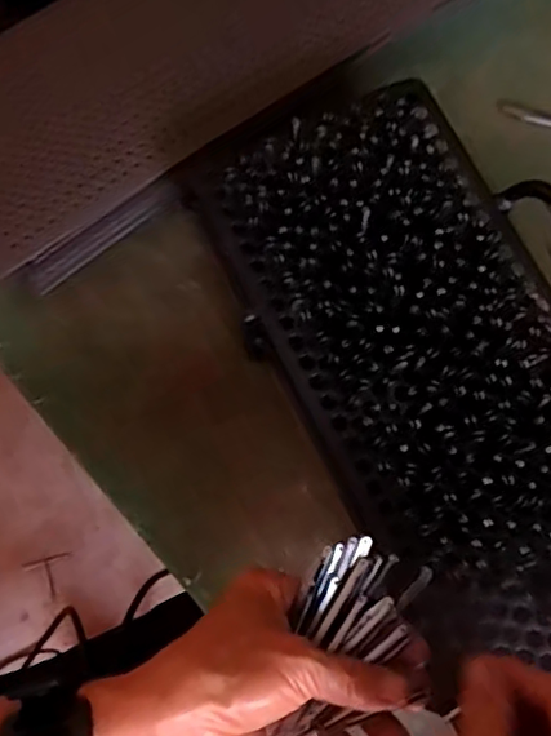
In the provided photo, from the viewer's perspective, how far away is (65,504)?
39.21 inches

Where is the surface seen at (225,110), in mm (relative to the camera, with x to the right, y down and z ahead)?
(-31, -153, 485)

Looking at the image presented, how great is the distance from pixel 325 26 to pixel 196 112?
10.0cm

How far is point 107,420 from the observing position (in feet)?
1.479

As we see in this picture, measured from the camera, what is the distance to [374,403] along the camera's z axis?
37.3 cm

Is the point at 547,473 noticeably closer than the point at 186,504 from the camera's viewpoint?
Yes

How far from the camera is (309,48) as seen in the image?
1.639 feet

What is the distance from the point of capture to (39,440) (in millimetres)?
1027

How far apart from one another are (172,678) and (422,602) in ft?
0.392

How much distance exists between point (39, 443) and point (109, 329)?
613 millimetres

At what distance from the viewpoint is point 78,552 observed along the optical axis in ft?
3.206

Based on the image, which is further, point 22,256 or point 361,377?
point 22,256

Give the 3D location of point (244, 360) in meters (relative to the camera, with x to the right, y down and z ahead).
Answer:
(-0.019, -0.002, 0.455)

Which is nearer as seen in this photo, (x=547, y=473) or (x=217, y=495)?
(x=547, y=473)

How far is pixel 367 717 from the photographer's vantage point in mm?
315

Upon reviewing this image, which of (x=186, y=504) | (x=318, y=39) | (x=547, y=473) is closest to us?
(x=547, y=473)

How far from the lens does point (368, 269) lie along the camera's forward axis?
39.6cm

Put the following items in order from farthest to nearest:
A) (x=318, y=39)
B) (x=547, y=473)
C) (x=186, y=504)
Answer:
(x=318, y=39), (x=186, y=504), (x=547, y=473)

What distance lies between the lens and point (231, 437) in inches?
17.50

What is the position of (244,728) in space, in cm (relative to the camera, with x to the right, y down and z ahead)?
(-1.2, 14.2, 28.3)

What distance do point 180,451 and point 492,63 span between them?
1.102ft

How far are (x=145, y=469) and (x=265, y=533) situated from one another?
7.9cm

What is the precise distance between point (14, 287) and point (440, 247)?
0.820 ft
